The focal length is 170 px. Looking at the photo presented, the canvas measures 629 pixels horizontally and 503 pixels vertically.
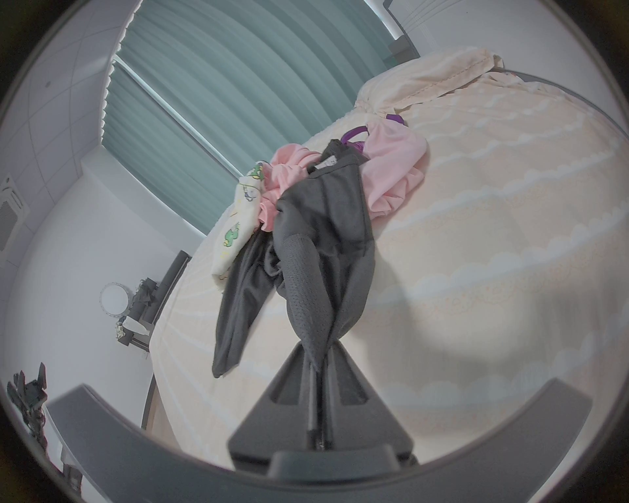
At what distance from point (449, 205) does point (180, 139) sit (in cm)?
231.6

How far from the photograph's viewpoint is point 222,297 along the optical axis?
0.257 meters

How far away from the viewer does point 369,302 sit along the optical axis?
0.462ft

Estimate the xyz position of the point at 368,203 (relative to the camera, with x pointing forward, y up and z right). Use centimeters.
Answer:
(17.2, 5.2, 5.8)

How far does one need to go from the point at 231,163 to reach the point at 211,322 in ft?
5.766

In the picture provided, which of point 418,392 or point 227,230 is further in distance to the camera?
point 227,230

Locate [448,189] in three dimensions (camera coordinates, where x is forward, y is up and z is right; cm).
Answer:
(14.6, 6.7, 14.5)

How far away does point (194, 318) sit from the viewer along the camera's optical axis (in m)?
0.429

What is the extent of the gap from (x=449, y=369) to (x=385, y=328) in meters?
0.055

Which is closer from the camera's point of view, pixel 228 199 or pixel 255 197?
pixel 255 197

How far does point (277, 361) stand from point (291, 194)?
0.196 metres

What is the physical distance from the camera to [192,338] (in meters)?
0.358

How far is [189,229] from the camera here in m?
2.455

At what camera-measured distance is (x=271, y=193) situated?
260 mm

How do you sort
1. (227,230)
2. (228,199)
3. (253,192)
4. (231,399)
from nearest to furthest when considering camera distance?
(231,399) < (253,192) < (227,230) < (228,199)

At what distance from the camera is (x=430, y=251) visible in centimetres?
12.8

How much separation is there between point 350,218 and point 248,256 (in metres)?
0.168

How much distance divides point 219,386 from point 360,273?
26.1cm

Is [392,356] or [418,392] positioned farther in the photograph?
[392,356]

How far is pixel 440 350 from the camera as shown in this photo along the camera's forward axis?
0.277 ft

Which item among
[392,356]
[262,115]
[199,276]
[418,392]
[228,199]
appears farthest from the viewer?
[228,199]

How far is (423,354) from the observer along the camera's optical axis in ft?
0.297

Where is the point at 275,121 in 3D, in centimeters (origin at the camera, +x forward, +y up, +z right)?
(119.1, 109.8, -32.2)
